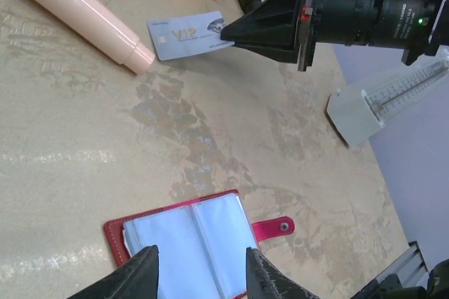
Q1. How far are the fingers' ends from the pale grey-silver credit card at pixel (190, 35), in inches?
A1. around 11.5 inches

